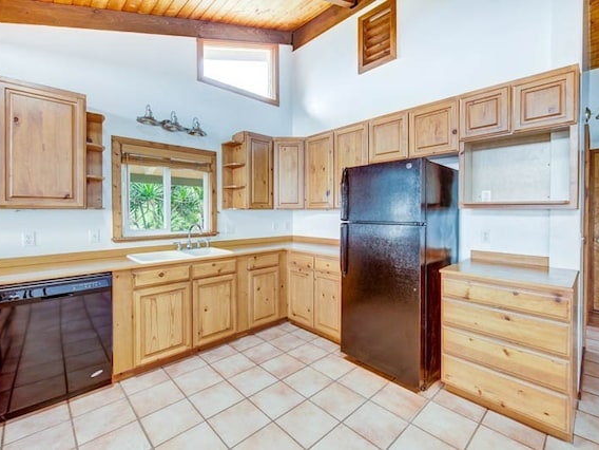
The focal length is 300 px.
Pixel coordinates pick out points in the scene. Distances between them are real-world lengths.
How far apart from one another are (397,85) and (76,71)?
300 cm

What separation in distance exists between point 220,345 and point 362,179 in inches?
84.7

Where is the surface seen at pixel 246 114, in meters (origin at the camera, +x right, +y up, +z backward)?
(-0.67, 1.39, -3.83)

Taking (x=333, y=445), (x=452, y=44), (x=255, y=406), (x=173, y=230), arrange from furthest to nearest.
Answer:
(x=173, y=230), (x=452, y=44), (x=255, y=406), (x=333, y=445)

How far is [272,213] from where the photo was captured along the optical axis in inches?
161

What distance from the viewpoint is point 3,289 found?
196 cm

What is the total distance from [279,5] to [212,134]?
1674 mm

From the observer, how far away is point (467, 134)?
7.75 feet

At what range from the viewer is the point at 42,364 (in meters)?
2.11

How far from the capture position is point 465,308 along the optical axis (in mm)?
2118

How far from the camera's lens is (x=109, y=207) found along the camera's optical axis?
2825mm

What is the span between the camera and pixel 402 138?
2.78m

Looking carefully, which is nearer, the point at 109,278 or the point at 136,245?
the point at 109,278

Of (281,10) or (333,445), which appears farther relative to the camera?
(281,10)

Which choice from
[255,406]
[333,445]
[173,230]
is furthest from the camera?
[173,230]

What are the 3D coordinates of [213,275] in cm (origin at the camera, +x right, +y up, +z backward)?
(-84, -49, -299)

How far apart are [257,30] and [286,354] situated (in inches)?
154

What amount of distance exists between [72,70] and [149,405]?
2.79m

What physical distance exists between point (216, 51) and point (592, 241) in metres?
5.20

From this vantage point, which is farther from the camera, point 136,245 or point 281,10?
point 281,10

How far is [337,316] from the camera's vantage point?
305 cm

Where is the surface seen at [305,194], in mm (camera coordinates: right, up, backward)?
(74, 369, -3716)

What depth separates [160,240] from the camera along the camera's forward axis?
10.4 feet
